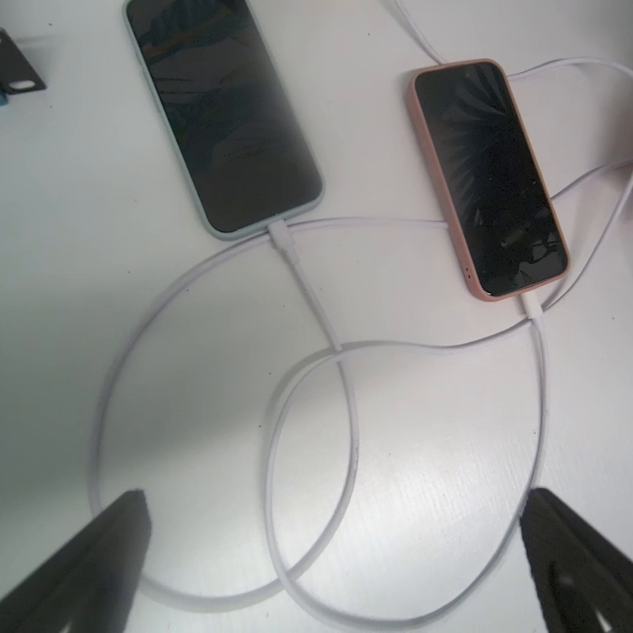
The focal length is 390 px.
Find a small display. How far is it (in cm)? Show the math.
Position in the image: (221, 95)
Edges: (168, 123), (278, 80)
Span in the image = √((278 - 168)² + (123 - 80)²) = 118 px
True span ≈ 6.9 cm
Depth = focal length · true span / span in the image = 390 · 6.9 / 118 = 22.8 cm
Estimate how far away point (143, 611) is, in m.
0.183
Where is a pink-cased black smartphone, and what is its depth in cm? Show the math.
Position in the image: (486, 177)
Edges: (448, 64), (525, 290)
Span in the image = √((525 - 448)² + (290 - 64)²) = 239 px
True span ≈ 15.0 cm
Depth = focal length · true span / span in the image = 390 · 15.0 / 239 = 24.5 cm
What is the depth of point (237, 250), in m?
0.222
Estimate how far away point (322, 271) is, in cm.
23.2
